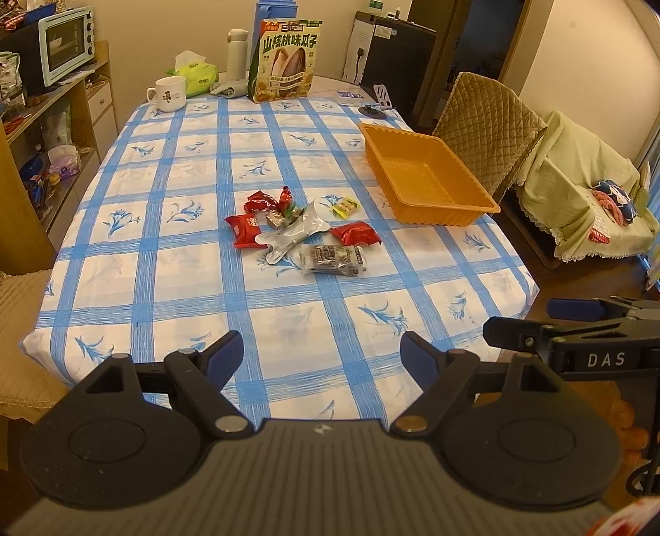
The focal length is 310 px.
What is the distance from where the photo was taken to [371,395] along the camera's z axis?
307mm

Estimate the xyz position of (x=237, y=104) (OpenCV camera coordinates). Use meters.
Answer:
(-0.230, -0.427, 0.743)

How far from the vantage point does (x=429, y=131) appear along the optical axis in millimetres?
2797

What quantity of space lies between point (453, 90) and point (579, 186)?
6.242 feet

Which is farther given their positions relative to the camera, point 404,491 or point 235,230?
point 235,230

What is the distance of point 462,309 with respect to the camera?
15.96 inches

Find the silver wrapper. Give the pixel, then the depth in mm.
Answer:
(295,231), 416 mm

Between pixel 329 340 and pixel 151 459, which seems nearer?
pixel 151 459

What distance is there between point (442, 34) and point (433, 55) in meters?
0.246

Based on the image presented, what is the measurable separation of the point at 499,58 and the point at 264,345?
4880 millimetres

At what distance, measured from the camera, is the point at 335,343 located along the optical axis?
34.2 centimetres

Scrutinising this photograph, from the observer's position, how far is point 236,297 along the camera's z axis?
1.179ft

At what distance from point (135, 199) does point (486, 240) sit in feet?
2.075

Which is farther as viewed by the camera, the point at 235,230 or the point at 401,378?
the point at 235,230

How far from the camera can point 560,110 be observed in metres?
1.604

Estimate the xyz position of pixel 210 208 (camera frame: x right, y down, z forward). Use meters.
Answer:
(-0.172, -0.082, 0.454)

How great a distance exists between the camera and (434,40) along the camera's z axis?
1032mm

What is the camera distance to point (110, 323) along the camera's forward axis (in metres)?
0.300
